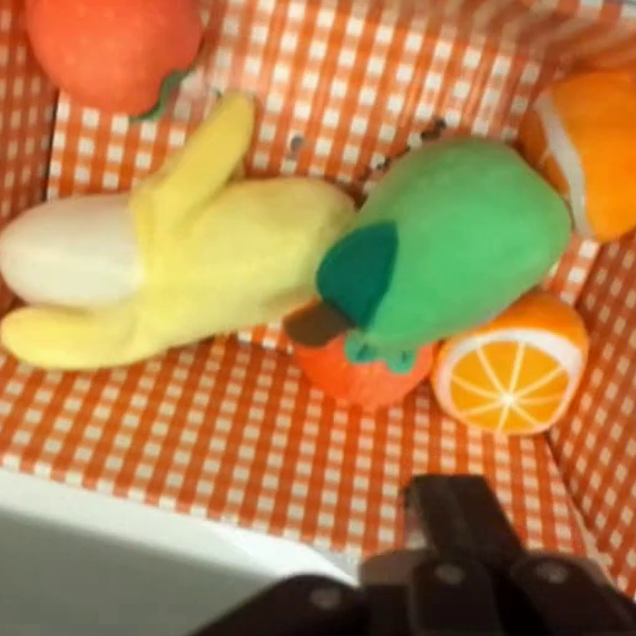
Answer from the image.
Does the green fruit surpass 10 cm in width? no
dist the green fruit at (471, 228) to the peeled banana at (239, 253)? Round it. They're about 8 cm apart.
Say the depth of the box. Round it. Approximately 32 cm.
